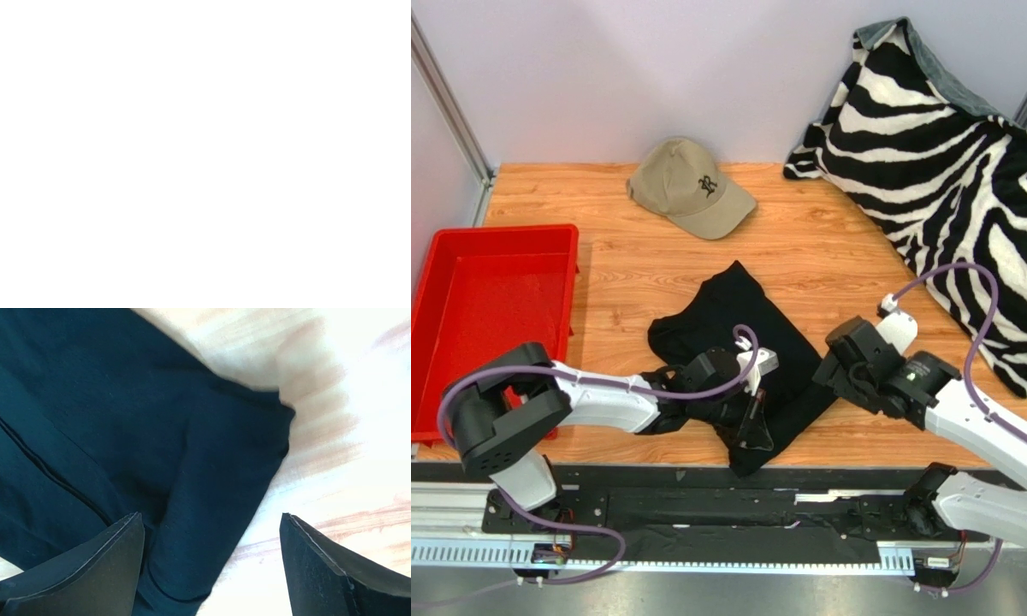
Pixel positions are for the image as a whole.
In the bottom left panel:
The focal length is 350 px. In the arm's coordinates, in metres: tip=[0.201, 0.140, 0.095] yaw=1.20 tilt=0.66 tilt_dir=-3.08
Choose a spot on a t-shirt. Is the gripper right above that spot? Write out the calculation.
T-shirt: pixel (75, 414)
Spot straight below the gripper: (244, 485)
Offset right in the image ≈ -0.129 m
Offset up in the image ≈ 0.038 m
Image right, in the arm's axes = (cos(yaw), sin(yaw)) = (cos(1.20), sin(1.20)) = (0.362, 0.932)
Image up, in the arm's axes = (-sin(yaw), cos(yaw)) = (-0.932, 0.362)
Move = offset right · image right + offset up · image up = -0.129 · (0.362, 0.932) + 0.038 · (-0.932, 0.362) = (-0.082, -0.106) m
New position = tip + move = (0.201, 0.140) + (-0.082, -0.106) = (0.119, 0.034) m
Distance to move = √((-0.082)² + (-0.106)²) = 0.134 m
Lined up (within 0.02 m)? 0.134 ≥ 0.02, so no
